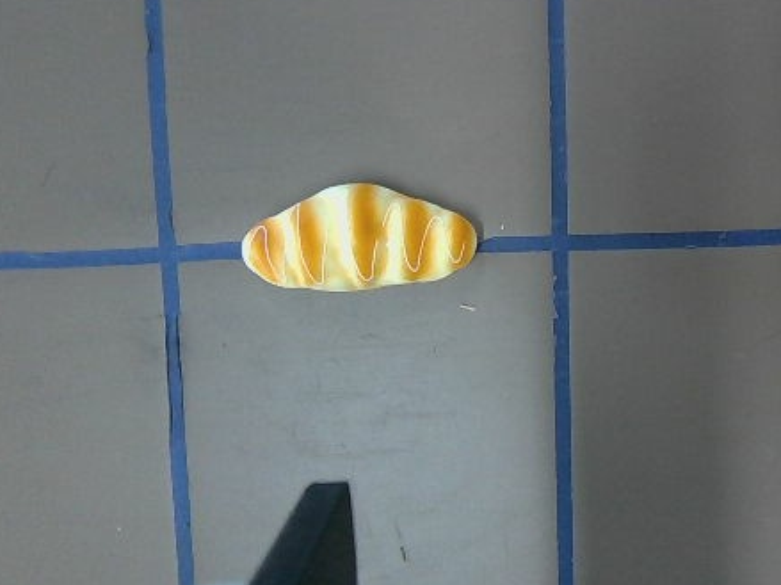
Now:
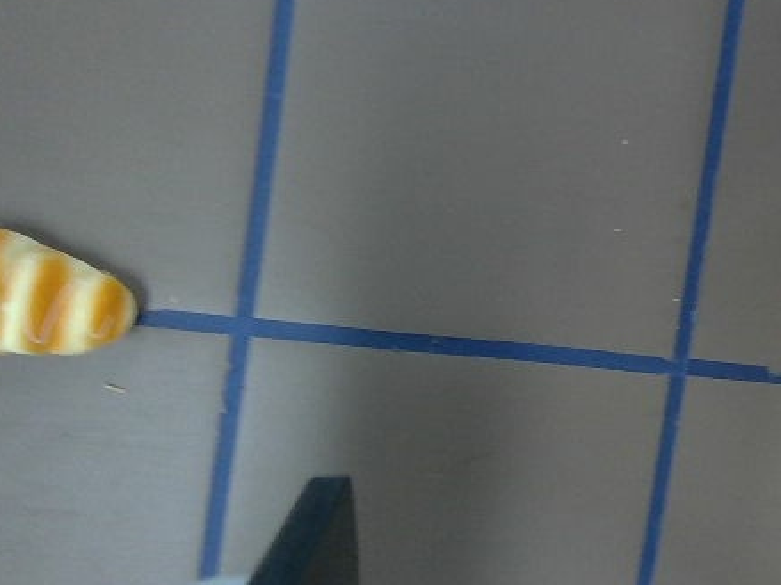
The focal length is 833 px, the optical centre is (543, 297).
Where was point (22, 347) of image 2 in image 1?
[402, 277]
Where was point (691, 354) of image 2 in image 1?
out of view
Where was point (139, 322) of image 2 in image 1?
[479, 249]
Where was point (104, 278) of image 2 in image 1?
[451, 214]
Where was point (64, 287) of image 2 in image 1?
[427, 223]
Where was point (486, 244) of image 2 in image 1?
[758, 144]
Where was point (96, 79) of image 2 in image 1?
[423, 55]
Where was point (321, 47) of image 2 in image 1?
out of view
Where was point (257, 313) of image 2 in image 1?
[570, 231]
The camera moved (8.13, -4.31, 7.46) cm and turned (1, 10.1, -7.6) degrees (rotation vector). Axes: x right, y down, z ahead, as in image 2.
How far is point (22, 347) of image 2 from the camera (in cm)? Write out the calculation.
Match in image 1: (402, 277)
Lens distortion: small
Without the rotation = (402, 277) rotated by (-1, -10.1, 7.6) degrees = (248, 262)
Shift in x = 248 - 22 = 226 px
Pixels from centre = 248 - 543 = -295 px
Depth = (focal length × move right - pixels from centre × move ahead) / shift = (833 × 8.13 - (-295) × 7.46) / 226 = (6772.29 - (-2200.7)) / 226 = 8972.99 / 226 = 39.7 cm
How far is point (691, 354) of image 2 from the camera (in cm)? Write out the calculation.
Match in image 1: out of view, so can't triangulate
Estimated depth ≈ 47.1 cm
